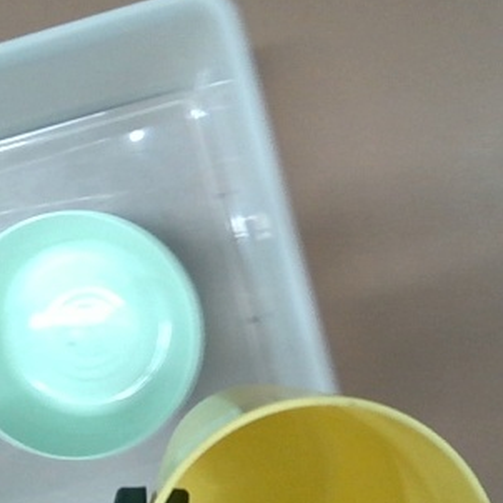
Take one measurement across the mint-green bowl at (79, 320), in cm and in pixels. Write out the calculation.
True size ≈ 12.3 cm
Edge pixels: (78, 212), (78, 457)
Size in the image = 457 - 212 = 245 px
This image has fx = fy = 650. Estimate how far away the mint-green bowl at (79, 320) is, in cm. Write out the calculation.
Distance from the camera = focal length · true size / size in the image = 650 · 12.3 / 245 = 32.6 cm
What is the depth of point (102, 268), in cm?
35.1
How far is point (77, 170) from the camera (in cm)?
34.7
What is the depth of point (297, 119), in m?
0.348
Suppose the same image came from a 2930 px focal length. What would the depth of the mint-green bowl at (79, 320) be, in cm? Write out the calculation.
Distance from the camera = focal length · true size / size in the image = 2930 · 12.3 / 245 = 147.1 cm
